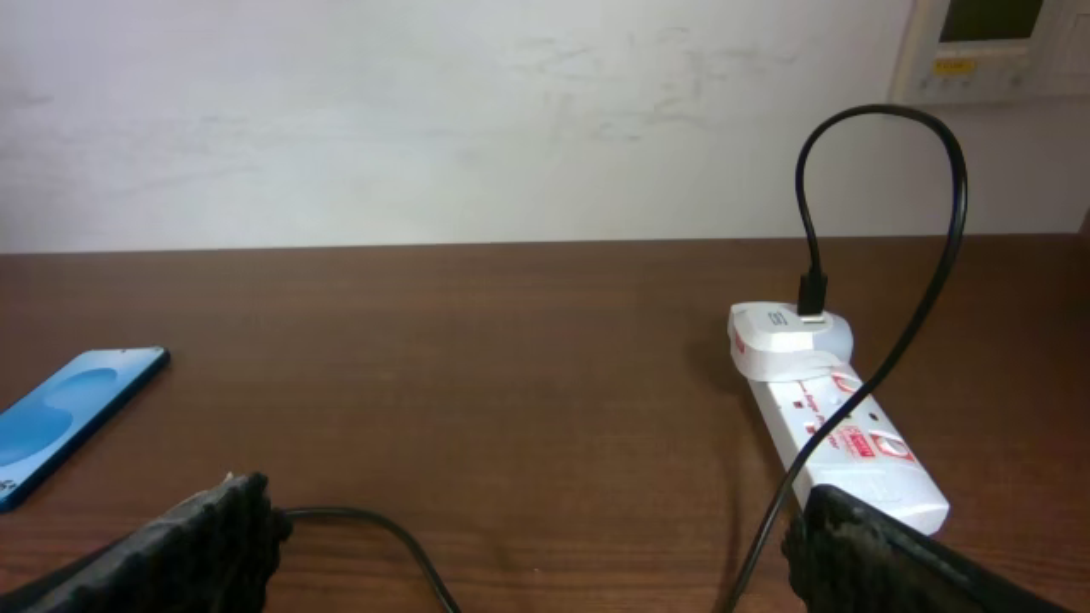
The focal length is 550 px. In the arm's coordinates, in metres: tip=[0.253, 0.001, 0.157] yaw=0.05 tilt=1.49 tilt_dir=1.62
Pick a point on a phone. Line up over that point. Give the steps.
Phone: pixel (46, 424)
Where the gripper would land: below the picture
Gap right in the picture ≈ -0.340 m
Gap up in the picture ≈ 0.214 m
Picture right, in the arm's axes = (cos(yaw), sin(yaw)) = (cos(0.05), sin(0.05)) = (0.999, 0.050)
Picture up, in the arm's axes = (-sin(yaw), cos(yaw)) = (-0.050, 0.999)
Move = gap right · picture right + gap up · picture up = -0.340 · (0.999, 0.050) + 0.214 · (-0.050, 0.999) = (-0.350, 0.197) m
New position = tip + move = (0.253, 0.001) + (-0.350, 0.197) = (-0.097, 0.198) m
Distance to move = √((-0.350)² + 0.197²) = 0.402 m
Lined up before moving (within 0.02 m)? 0.402 ≥ 0.02, so no
